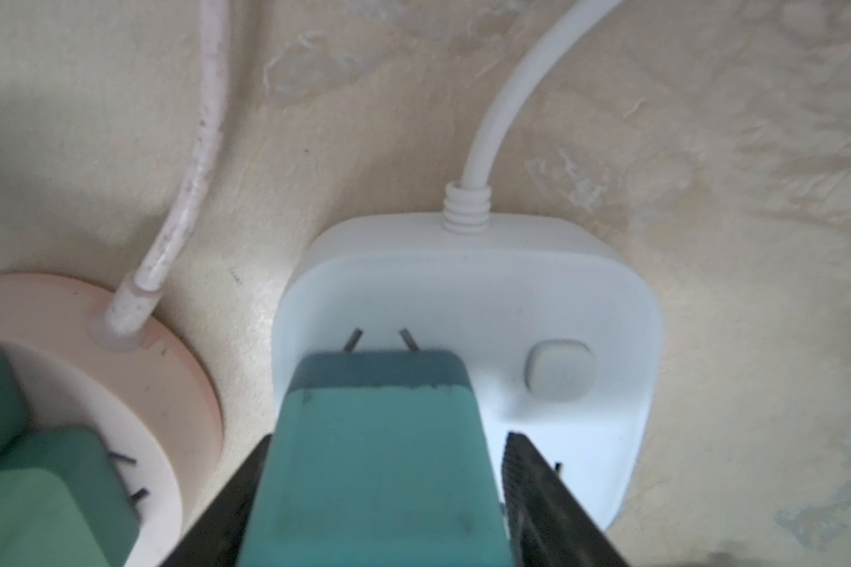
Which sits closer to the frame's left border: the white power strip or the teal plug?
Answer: the teal plug
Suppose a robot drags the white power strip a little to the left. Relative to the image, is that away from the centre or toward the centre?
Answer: toward the centre
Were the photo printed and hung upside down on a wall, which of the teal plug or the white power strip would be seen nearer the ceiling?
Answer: the teal plug
